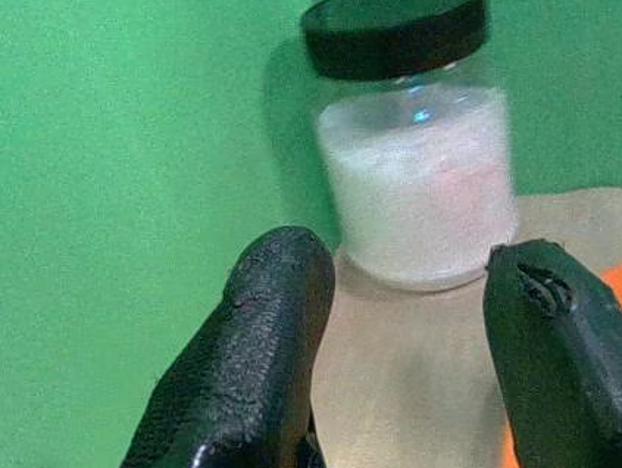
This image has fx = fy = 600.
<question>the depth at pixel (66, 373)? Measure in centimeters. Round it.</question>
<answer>approximately 23 centimeters</answer>
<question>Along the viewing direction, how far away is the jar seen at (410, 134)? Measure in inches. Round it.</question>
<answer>approximately 12 inches</answer>
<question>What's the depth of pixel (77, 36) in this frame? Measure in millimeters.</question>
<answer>approximately 233 millimeters</answer>
